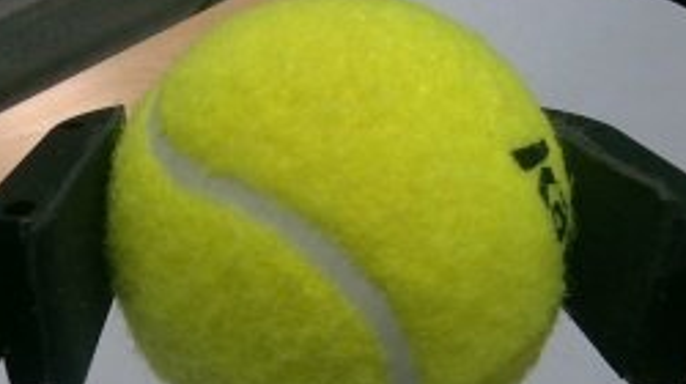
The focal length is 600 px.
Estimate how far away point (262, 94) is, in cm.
7.7
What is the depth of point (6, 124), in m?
0.419
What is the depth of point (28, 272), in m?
0.075
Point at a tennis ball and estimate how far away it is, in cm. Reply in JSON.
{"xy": [341, 190], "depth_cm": 7.2}
